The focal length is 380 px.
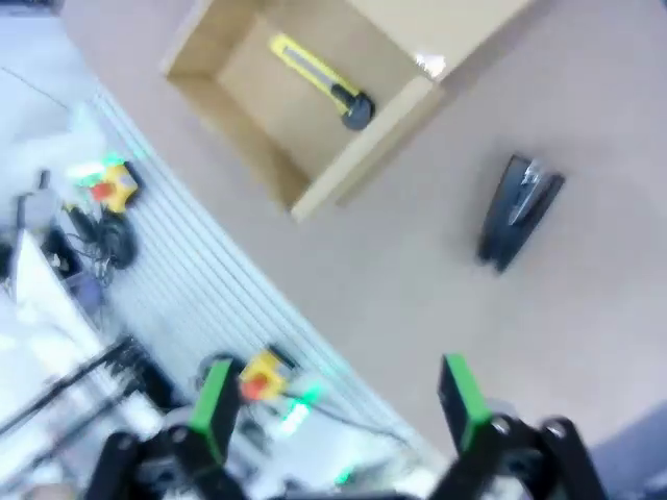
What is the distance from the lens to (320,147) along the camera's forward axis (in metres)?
0.409

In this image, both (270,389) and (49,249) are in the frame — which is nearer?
(270,389)

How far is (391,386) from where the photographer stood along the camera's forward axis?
0.484m

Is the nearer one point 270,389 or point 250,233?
point 250,233

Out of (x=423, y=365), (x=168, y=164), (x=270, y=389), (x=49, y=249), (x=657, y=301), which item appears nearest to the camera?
(x=657, y=301)

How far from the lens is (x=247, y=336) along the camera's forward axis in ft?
2.457

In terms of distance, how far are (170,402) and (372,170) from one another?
92.1 cm

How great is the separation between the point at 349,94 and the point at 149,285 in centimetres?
69.6

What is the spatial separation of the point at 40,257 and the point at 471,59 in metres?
1.200

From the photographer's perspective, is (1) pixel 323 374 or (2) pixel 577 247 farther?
(1) pixel 323 374

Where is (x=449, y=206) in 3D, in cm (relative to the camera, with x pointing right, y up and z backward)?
(11.9, 5.3, -37.8)

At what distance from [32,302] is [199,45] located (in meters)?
1.152

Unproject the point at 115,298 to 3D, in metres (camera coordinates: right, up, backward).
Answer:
(-0.604, -0.112, -0.921)

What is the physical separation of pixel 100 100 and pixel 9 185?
0.968 ft

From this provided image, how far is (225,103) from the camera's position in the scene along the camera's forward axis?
0.409m

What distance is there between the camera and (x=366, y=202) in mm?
413

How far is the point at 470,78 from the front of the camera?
1.066 feet

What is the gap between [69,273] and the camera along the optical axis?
133.0cm

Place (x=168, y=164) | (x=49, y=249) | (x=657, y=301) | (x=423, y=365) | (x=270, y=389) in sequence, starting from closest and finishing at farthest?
(x=657, y=301), (x=423, y=365), (x=168, y=164), (x=270, y=389), (x=49, y=249)

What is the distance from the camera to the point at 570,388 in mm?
383

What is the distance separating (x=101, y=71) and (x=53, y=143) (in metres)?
0.241

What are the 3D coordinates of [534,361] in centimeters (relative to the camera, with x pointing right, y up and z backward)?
(23.6, -12.3, -39.4)

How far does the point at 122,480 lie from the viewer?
73 mm
